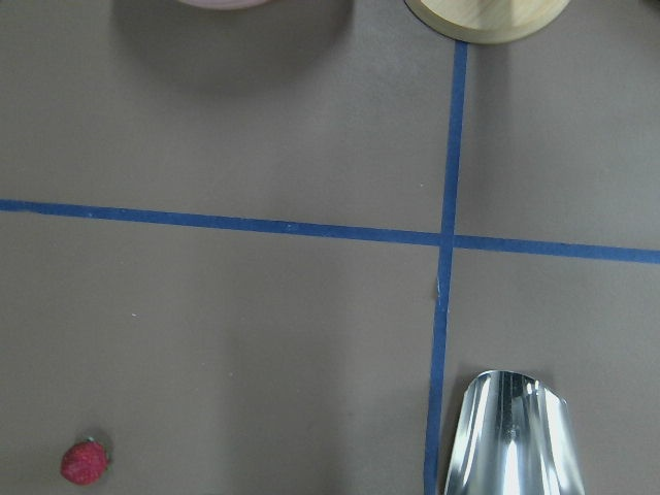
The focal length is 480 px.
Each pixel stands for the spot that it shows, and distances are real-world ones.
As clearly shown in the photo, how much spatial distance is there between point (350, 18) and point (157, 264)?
0.254 meters

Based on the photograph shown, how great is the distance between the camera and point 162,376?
1.239 ft

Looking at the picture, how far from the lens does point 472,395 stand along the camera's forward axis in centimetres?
34.8

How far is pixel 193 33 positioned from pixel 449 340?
0.324 meters

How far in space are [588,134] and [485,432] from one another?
238 mm

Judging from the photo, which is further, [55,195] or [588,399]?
[55,195]

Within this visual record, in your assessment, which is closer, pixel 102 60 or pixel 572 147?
pixel 572 147

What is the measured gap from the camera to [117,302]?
38.5cm

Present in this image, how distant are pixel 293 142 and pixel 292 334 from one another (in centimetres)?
15.3

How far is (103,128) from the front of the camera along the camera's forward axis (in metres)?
0.396

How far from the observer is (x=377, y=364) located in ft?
1.202

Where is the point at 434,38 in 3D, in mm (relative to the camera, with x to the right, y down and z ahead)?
(83, -166, 382)

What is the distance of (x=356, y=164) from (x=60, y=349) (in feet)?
0.923

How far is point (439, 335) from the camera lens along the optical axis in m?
0.365

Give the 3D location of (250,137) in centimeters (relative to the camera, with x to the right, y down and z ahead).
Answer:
(-6.6, -8.8, 38.7)

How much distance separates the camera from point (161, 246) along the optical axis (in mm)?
386

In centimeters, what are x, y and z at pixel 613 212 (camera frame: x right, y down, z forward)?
(21.4, -2.5, 36.2)

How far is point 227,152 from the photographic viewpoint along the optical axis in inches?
15.25

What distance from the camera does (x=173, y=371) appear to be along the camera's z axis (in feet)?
1.238

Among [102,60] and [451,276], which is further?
[102,60]

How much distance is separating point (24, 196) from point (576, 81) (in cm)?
45.7
